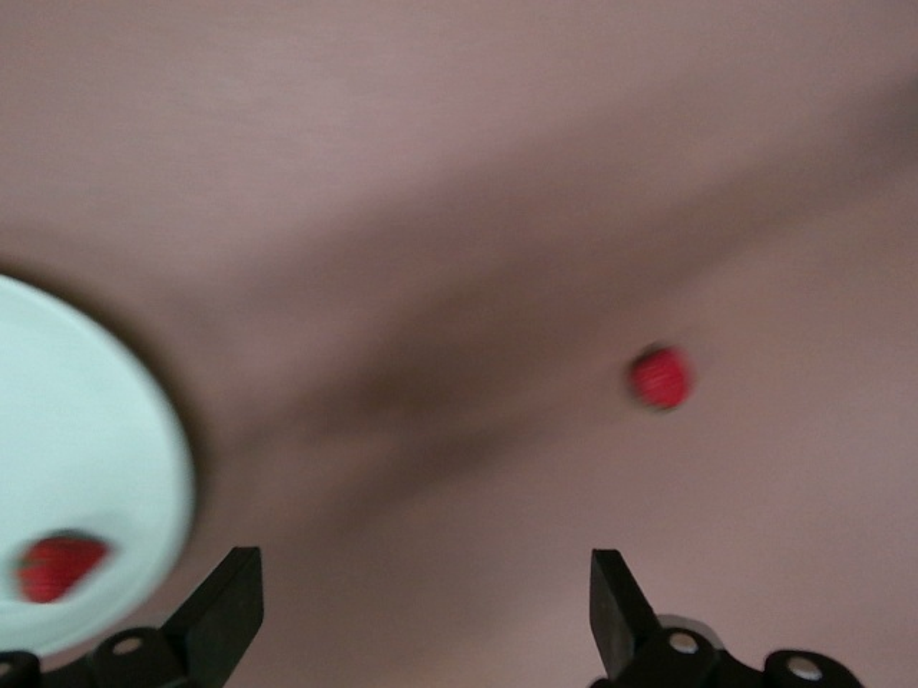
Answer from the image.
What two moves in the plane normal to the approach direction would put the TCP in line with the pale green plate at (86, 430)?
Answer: Left: 0.170 m, up: 0.015 m
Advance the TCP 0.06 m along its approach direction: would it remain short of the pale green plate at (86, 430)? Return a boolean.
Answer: True
